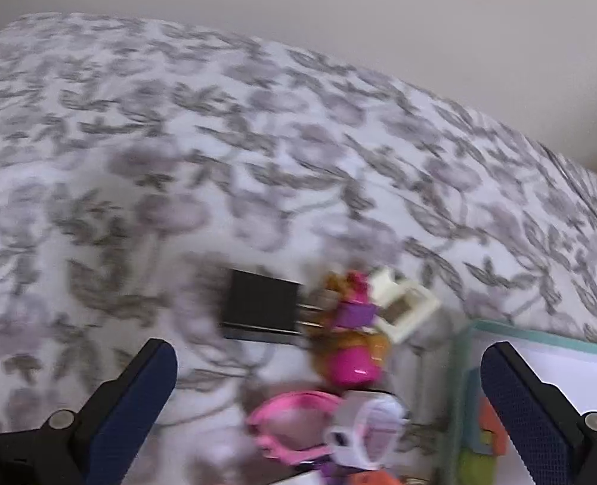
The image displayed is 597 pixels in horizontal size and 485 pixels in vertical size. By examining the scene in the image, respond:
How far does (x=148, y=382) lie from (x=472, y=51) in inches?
20.32

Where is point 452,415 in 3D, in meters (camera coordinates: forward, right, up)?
(0.216, 0.103, -0.120)

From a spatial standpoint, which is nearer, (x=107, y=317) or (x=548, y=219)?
(x=107, y=317)

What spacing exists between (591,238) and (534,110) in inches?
8.23

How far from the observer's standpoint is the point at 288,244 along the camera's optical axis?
29.0 cm

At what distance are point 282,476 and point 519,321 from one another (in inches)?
9.22

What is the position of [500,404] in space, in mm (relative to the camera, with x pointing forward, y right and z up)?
(88, 58, -48)

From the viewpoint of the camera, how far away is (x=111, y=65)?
15.80 inches

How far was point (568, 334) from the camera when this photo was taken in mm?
275

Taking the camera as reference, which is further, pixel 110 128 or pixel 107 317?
pixel 110 128

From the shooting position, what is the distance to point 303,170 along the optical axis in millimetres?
332

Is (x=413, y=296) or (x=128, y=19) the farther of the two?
(x=128, y=19)

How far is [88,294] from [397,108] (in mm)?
384

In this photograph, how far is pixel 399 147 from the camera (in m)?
0.374

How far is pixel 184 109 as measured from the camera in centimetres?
36.3

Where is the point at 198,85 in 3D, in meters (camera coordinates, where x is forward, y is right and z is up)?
(0.391, -0.119, 0.183)

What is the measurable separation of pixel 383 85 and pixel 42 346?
470 mm

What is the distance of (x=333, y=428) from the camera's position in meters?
0.177

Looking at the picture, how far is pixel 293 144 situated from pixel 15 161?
300 mm

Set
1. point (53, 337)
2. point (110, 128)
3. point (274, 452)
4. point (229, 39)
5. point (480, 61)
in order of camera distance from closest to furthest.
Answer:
point (274, 452) → point (53, 337) → point (110, 128) → point (480, 61) → point (229, 39)

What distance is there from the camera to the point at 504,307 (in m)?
0.283

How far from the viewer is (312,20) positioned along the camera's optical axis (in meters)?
0.444

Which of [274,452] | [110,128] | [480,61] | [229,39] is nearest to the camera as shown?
[274,452]
